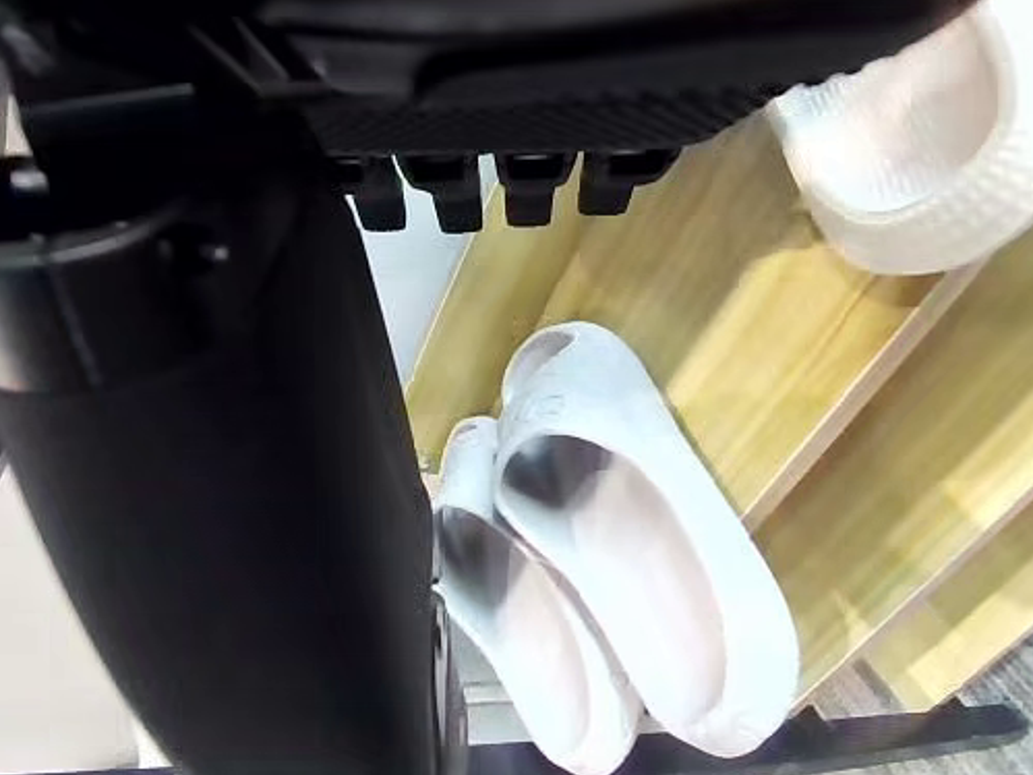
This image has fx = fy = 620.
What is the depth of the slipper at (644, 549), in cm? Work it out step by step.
Physical size ≈ 23.4 cm
Opposite edges: (515, 355), (769, 736)
Size in pixels = √((769 - 515)² + (736 - 355)²) = 458 px
Depth = focal length × physical size / size in pixels = 620 × 23.4 / 458 = 31.7 cm
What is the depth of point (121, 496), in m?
0.051
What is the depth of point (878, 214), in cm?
20.8
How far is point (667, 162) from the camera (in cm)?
11.2
